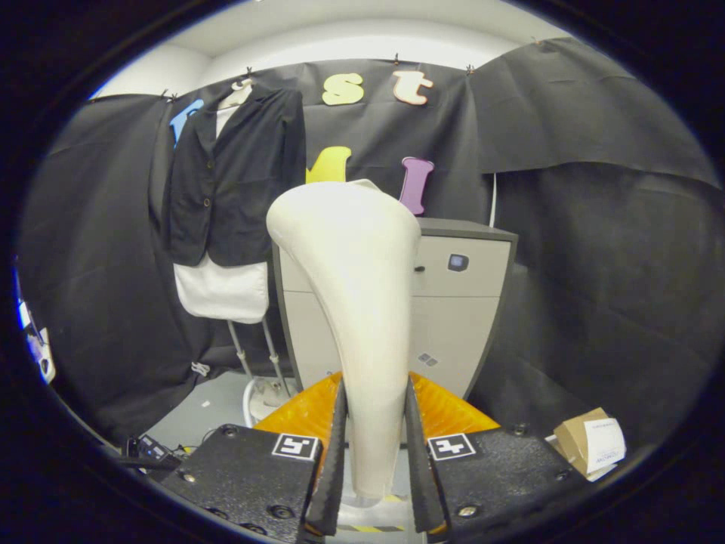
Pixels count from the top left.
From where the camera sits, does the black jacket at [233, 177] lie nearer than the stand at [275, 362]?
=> yes
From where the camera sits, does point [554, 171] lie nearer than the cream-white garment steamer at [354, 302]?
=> no
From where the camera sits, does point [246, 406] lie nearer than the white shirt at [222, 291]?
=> no
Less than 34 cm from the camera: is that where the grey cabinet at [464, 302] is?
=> no
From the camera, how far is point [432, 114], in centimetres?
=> 86.7 cm
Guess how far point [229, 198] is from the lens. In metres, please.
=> 0.531 m
